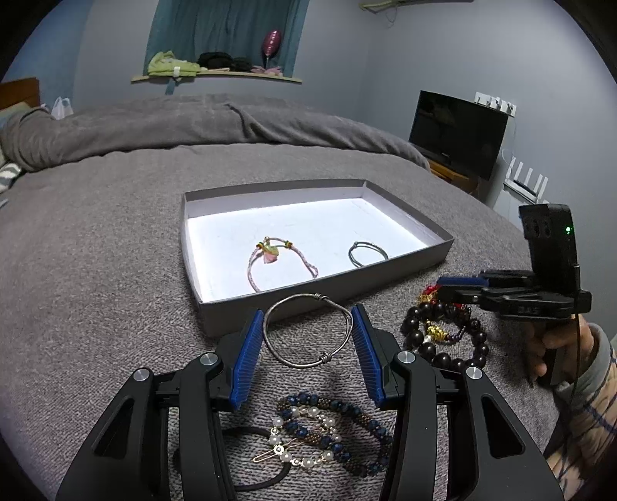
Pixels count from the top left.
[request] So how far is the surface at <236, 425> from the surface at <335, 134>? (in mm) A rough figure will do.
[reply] Around 819 millimetres
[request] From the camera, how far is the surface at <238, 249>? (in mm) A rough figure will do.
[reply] Around 237 millimetres
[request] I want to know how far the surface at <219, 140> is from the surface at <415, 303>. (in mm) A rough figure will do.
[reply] Around 664 millimetres
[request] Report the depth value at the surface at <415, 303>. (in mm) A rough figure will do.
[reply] Around 207 millimetres
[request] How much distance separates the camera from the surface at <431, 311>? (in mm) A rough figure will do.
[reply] Around 188 millimetres
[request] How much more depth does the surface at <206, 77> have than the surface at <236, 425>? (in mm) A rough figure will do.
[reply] Around 1423 millimetres
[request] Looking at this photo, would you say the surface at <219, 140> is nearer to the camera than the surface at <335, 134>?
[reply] Yes
